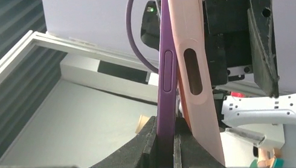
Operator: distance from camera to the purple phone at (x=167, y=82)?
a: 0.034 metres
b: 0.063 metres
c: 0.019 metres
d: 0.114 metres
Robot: d
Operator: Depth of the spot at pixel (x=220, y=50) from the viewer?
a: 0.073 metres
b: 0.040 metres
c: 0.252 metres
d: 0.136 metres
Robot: c
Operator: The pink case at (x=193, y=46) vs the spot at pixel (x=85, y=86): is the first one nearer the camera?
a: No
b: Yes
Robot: b
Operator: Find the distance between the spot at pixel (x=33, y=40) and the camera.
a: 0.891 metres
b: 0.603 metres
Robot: a
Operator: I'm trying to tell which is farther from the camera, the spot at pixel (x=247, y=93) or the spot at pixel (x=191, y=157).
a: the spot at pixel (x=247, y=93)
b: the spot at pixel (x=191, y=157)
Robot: a
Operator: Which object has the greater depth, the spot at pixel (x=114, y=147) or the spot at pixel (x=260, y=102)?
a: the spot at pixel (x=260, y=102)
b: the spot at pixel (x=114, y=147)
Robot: b
